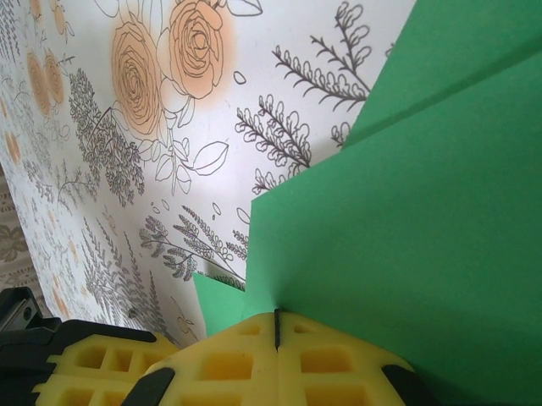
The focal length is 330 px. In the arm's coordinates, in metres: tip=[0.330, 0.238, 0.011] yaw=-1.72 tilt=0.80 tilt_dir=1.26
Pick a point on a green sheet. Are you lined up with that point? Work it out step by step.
Green sheet: at (221, 300)
Where the gripper would land if lowered vertically: (281, 325)
Gap right in the picture ≈ -0.029 m
Gap up in the picture ≈ -0.005 m (measured parallel to the ground, though from here the point appears above the landing spot)
Picture right, in the arm's axes = (cos(yaw), sin(yaw)) = (cos(-1.72), sin(-1.72)) = (-0.149, -0.989)
Picture up, in the arm's axes = (-sin(yaw), cos(yaw)) = (0.989, -0.149)
Move = gap right × picture right + gap up × picture up = -0.029 × (-0.149, -0.989) + (-0.005) × (0.989, -0.149) = (-0.001, 0.029) m
Target = tip + move = (0.330, 0.238) + (-0.001, 0.029) = (0.329, 0.267) m
Length of the move = √((-0.001)² + 0.029²) = 0.029 m
Lined up (within 0.02 m)? 0.029 ≥ 0.02, so no
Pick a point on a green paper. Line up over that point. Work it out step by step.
Green paper: at (403, 243)
Where the gripper would land if lowered vertically: (281, 325)
Gap right in the picture ≈ 0.032 m
Gap up in the picture ≈ 0.037 m
Picture right, in the arm's axes = (cos(yaw), sin(yaw)) = (cos(-1.72), sin(-1.72)) = (-0.149, -0.989)
Picture up, in the arm's axes = (-sin(yaw), cos(yaw)) = (0.989, -0.149)
Move = gap right × picture right + gap up × picture up = 0.032 × (-0.149, -0.989) + 0.037 × (0.989, -0.149) = (0.032, -0.037) m
Target = tip + move = (0.330, 0.238) + (0.032, -0.037) = (0.362, 0.201) m
Length of the move = √(0.032² + (-0.037)²) = 0.049 m
Lined up before moving (within 0.02 m)? 0.049 ≥ 0.02, so no
